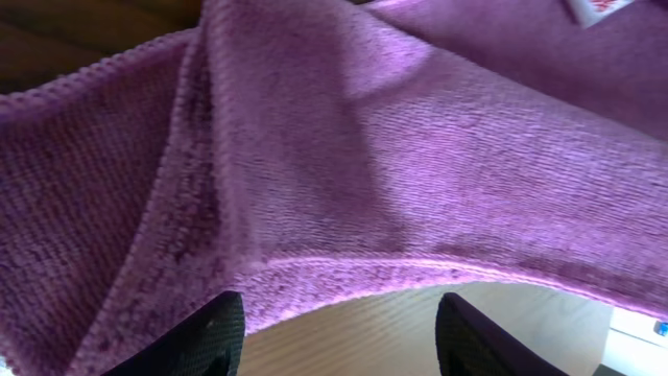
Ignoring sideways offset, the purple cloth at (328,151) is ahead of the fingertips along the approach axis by 29 millimetres.
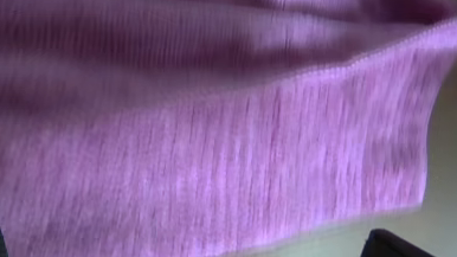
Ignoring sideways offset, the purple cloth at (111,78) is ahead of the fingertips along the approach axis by 59 millimetres.
